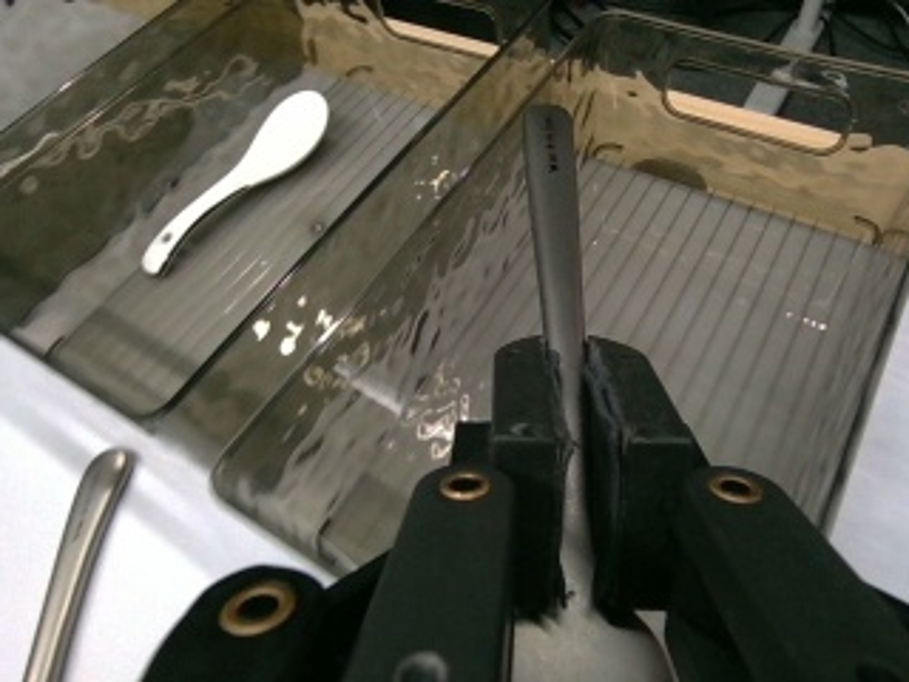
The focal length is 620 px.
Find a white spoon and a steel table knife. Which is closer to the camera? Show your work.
White spoon: pixel (242, 171), depth ≈ 34.1 cm
Steel table knife: pixel (69, 566), depth ≈ 24.4 cm
Comparison: 24.4 < 34.1
Closer: steel table knife
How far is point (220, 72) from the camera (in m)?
0.353
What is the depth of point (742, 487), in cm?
7.0
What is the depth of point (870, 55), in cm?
138.8
